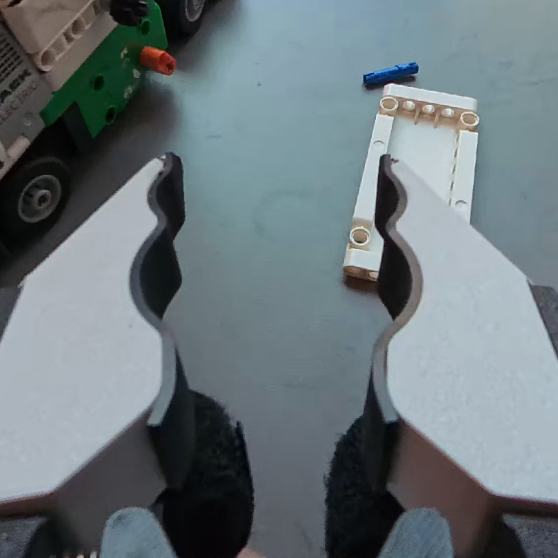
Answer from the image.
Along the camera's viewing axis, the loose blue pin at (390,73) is 22.9 cm out.
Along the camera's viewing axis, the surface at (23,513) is 6.5 cm out.
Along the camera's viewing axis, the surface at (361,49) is 24.2 cm out.
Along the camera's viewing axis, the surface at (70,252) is 10.1 cm out.
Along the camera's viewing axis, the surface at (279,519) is 16.0 cm out.
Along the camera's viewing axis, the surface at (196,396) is 17.2 cm out.
